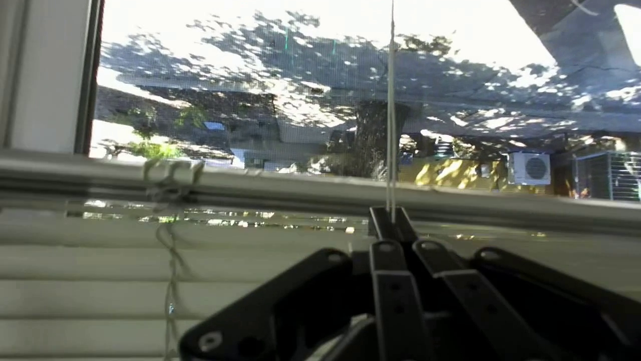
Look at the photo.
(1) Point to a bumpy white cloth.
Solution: Not visible
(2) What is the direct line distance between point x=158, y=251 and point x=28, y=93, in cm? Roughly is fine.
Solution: 12 cm
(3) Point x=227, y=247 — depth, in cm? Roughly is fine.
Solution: 20 cm
